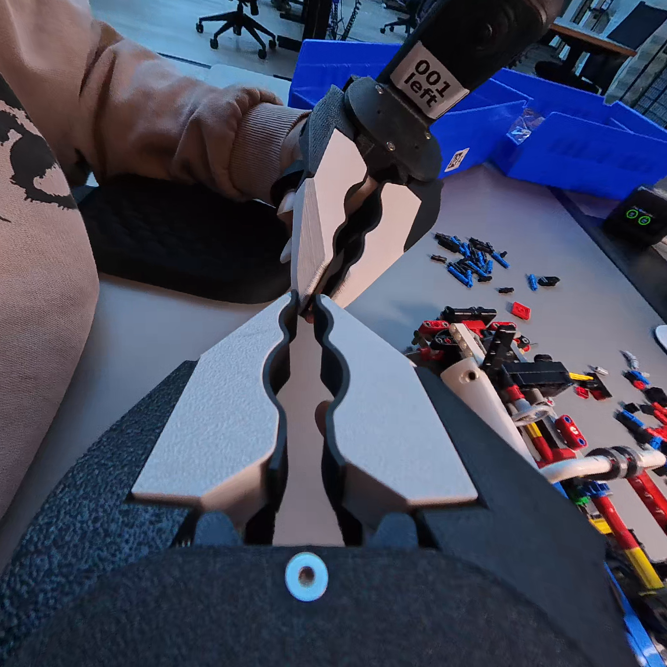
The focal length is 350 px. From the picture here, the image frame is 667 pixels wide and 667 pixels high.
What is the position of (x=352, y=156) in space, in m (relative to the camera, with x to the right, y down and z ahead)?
(0.009, -0.093, 0.186)

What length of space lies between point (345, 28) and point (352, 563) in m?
4.560

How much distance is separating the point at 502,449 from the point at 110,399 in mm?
208

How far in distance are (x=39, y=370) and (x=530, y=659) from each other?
217 millimetres

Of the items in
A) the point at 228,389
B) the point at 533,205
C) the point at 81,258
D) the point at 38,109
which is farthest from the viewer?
the point at 533,205

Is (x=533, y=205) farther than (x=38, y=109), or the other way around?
(x=533, y=205)

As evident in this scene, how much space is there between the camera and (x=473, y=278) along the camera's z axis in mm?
384

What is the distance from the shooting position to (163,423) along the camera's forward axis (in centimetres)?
7.5

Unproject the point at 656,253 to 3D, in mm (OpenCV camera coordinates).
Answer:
(468, -118, 554)

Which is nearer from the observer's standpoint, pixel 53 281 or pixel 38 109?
pixel 53 281

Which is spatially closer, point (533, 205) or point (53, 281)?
point (53, 281)

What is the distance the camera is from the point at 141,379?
0.212m

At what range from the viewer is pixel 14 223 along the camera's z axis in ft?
0.569

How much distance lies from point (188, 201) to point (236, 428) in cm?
28.9

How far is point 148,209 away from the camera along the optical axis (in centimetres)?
28.3

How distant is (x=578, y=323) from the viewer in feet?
1.253

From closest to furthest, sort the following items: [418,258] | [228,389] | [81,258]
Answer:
[228,389] → [81,258] → [418,258]

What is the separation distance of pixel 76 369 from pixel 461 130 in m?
0.474

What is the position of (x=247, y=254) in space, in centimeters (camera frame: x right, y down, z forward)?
(-7.2, -6.5, 28.5)

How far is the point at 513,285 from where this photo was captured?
397mm

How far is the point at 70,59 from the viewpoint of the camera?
253 mm

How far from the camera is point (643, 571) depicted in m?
0.182

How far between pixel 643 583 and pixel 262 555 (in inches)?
8.83
